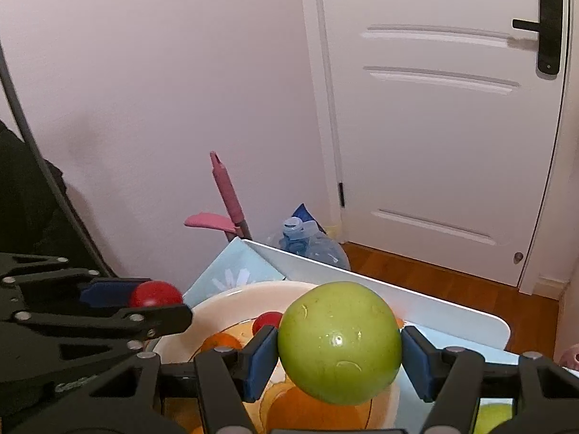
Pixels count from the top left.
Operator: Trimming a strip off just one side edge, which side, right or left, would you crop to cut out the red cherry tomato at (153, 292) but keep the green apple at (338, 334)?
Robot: left
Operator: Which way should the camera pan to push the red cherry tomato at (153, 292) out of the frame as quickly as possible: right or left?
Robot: right
